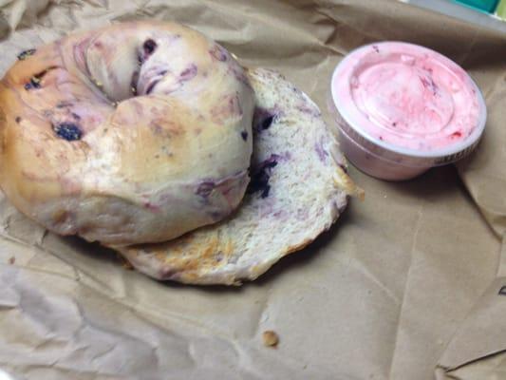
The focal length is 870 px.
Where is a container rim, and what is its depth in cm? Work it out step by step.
Pixel: (402, 149)
Opposite edges: (330, 83), (478, 138)
Size in the image = √((478 − 330)² + (138 − 83)²) = 158 px
Physical size ≈ 7.2 cm
Depth = focal length × physical size / size in the image = 870 × 7.2 / 158 = 39.6 cm
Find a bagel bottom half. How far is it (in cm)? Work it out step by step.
Pixel: (270, 198)
Opposite edges: (192, 283), (325, 123)
Size in the image = √((325 − 192)² + (283 − 123)²) = 208 px
Physical size ≈ 9.1 cm
Depth = focal length × physical size / size in the image = 870 × 9.1 / 208 = 38.1 cm
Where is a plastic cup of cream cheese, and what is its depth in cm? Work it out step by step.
Pixel: (403, 110)
Opposite edges: (331, 93), (483, 127)
Size in the image = √((483 − 331)² + (127 − 93)²) = 156 px
Physical size ≈ 7.3 cm
Depth = focal length × physical size / size in the image = 870 × 7.3 / 156 = 40.7 cm
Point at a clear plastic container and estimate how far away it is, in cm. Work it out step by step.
Pixel: (385, 150)
Opposite edges: (330, 108), (477, 144)
Size in the image = √((477 − 330)² + (144 − 108)²) = 151 px
Physical size ≈ 6.9 cm
Depth = focal length × physical size / size in the image = 870 × 6.9 / 151 = 39.8 cm
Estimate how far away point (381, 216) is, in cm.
40.9
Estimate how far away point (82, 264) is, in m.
0.368
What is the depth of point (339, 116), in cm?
40.4
